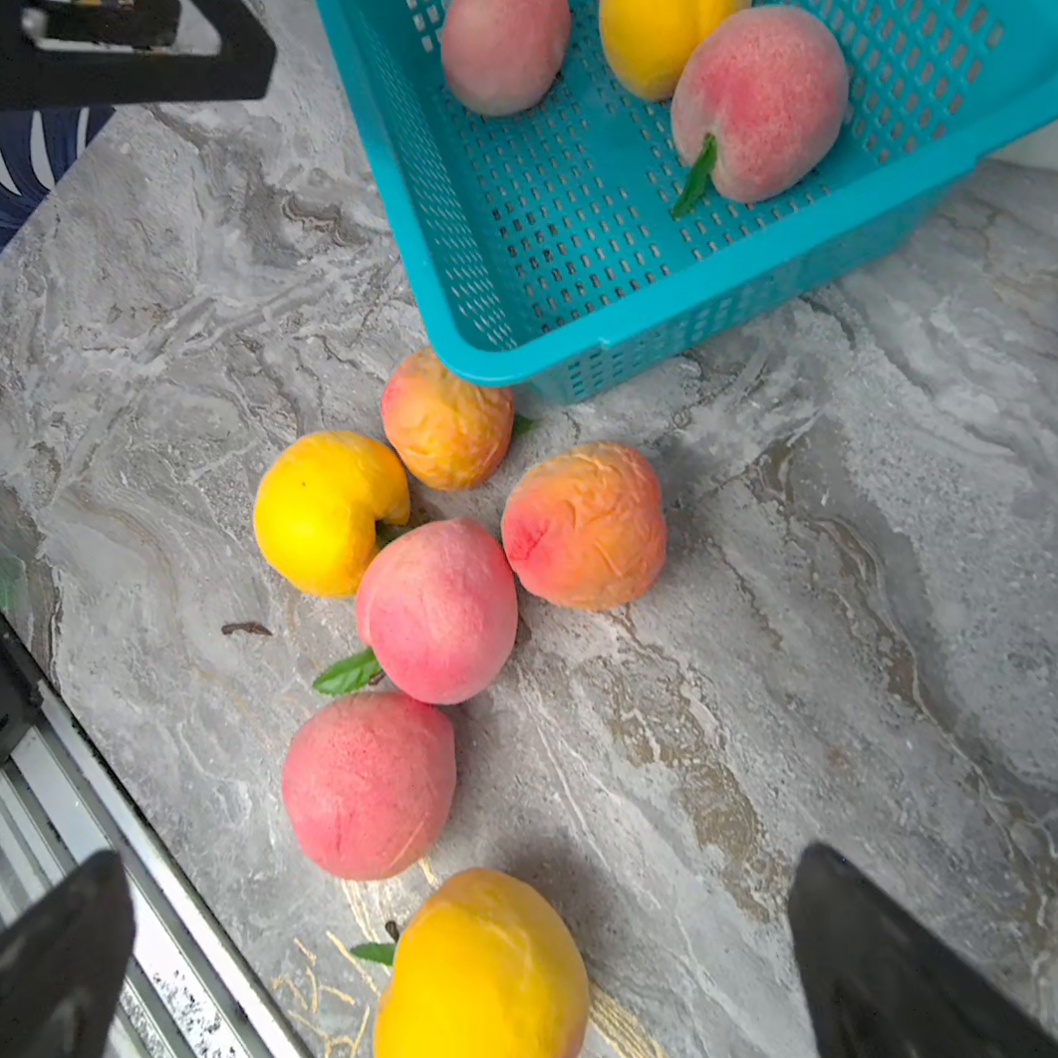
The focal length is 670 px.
width (the orange-pink peach located at x=440, y=587) ... 6.6 cm.
gripper opening for the pink peach located at x=587, y=529 ... 6.8 cm.
the orange-pink peach located at x=440, y=587 depth value ... 27.6 cm.
nearer to lens (the pink peach located at x=587, y=529 / the teal basket located at x=567, y=288) ... The pink peach.
